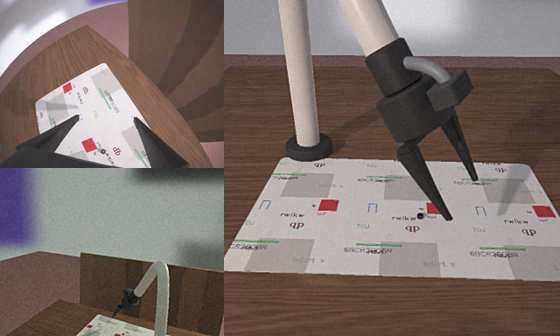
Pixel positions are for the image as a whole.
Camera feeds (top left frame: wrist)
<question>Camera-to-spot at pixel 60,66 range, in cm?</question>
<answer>around 29.9 centimeters</answer>
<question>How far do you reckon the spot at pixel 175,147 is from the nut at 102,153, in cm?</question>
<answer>around 16.6 centimeters</answer>
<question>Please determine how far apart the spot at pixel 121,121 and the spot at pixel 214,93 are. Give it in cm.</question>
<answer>around 49.9 centimeters</answer>
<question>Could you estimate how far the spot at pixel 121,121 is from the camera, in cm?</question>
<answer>around 19.0 centimeters</answer>
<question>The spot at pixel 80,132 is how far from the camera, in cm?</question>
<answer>around 18.5 centimeters</answer>
